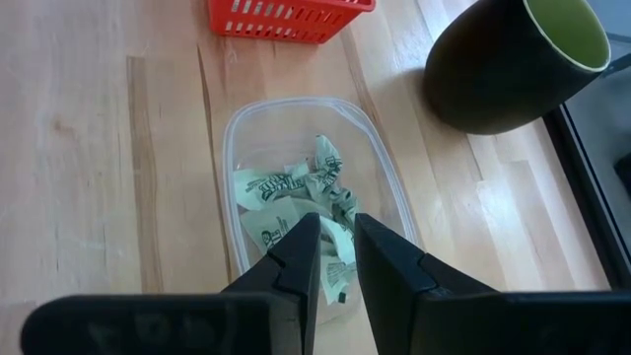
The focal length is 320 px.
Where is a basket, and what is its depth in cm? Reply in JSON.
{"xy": [306, 21], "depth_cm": 22.3}
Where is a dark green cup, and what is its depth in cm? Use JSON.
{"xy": [520, 52], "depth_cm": 20.5}
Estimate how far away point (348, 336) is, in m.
0.197
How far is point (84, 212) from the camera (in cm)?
16.6
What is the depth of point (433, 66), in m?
0.266
